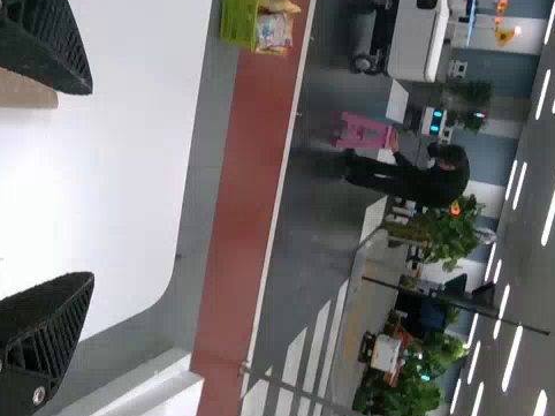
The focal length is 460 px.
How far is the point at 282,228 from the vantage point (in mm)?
3382

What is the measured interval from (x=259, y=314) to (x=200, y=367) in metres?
0.809

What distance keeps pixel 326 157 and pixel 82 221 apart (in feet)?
12.219

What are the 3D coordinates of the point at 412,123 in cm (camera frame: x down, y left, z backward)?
(-165.2, -263.3, -886.8)

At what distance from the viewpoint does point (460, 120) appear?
13271 millimetres

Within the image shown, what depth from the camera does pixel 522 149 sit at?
1210.6 cm

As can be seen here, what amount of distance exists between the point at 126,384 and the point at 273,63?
5.882 ft

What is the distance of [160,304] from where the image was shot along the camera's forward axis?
80.42 inches

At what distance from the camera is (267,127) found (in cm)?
269.5

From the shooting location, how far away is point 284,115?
2.893 m

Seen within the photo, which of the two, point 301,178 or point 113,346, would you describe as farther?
point 301,178

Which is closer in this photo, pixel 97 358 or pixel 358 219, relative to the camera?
pixel 97 358

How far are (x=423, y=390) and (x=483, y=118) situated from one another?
7602mm

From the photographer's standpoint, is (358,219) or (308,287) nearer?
(308,287)

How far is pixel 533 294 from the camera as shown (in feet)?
25.104

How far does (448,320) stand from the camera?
12.416 metres

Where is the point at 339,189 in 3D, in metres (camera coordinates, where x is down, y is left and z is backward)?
(-0.195, -0.631, -4.714)
